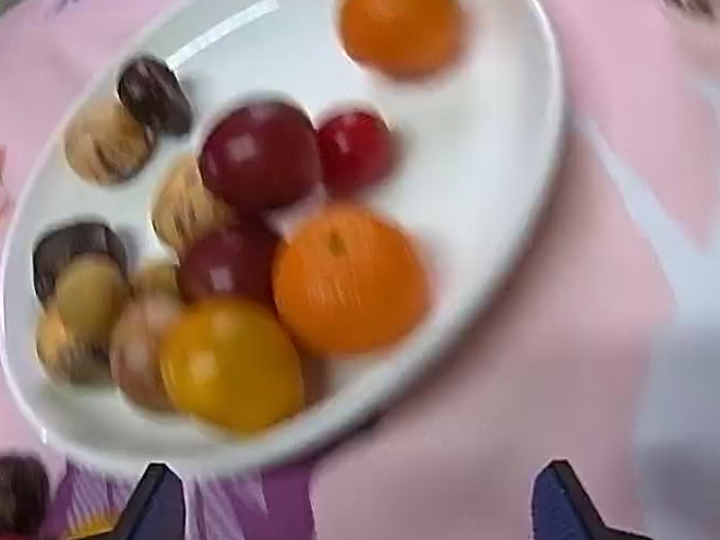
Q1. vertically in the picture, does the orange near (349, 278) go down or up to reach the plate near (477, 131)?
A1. up

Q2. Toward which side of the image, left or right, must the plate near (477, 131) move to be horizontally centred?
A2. left

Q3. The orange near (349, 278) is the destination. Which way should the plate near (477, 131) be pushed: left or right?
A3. left

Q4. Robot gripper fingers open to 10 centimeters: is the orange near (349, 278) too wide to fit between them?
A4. no

